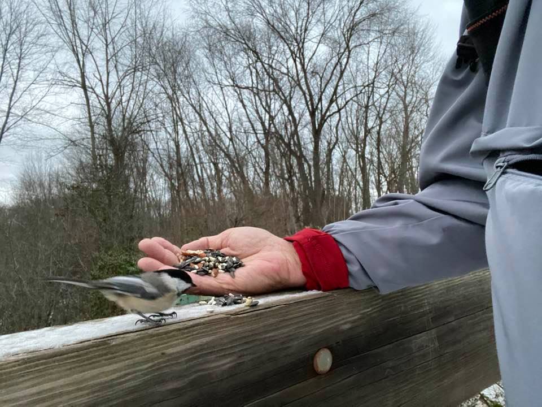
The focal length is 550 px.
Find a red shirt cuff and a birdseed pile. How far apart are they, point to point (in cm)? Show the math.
Red shirt cuff: pixel (320, 260), depth: about 51.8 cm
Birdseed pile: pixel (208, 262), depth: about 58.8 cm
Offset across the image: about 11.5 cm
Depth offset = 58.8 - 51.8 = 7.0 cm
Distance = sqrt(offset across the image^2 + depth offset^2) = sqrt(11.5^2 + 7.0^2) = 13.5 cm
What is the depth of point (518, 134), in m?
0.383
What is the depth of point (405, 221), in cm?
51.9
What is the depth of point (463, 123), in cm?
51.8
